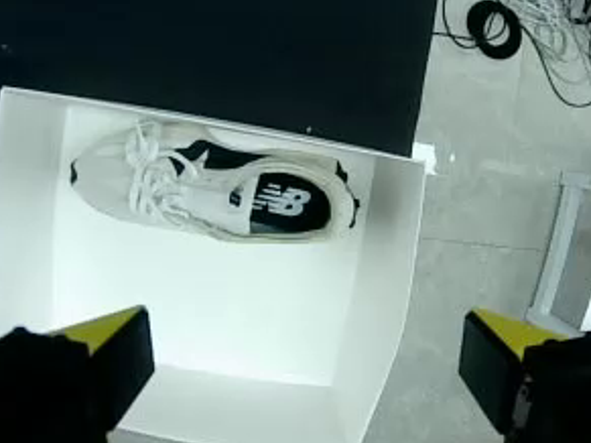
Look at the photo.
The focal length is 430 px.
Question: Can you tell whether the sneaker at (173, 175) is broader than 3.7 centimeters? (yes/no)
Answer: yes

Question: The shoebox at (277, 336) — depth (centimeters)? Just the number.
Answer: 48.1

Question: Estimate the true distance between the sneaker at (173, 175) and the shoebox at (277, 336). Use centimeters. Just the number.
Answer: 23.4

